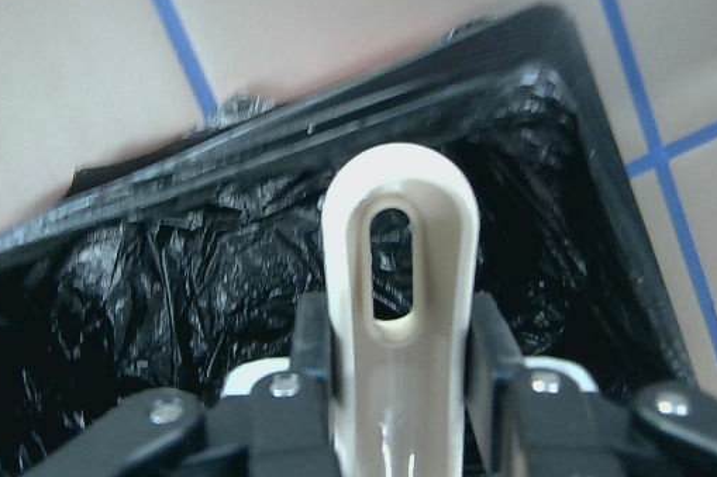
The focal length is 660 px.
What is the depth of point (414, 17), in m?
0.374
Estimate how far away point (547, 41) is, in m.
0.280
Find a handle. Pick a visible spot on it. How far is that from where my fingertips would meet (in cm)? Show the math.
Where the fingertips would meet: at (397, 321), depth ≈ 15.9 cm
Handle: at (400, 391), depth ≈ 15.7 cm
Forward = object depth - fingertip depth = 15.7 - 15.9 = -0.2 cm
Right of the fingertips ≈ 0.1 cm
Down from the fingertips ≈ 1.6 cm
Straight-line distance = √(forward² + right² + down²) = √((-0.2)² + 0.1² + 1.6²) = 1.6 cm
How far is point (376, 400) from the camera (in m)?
0.159
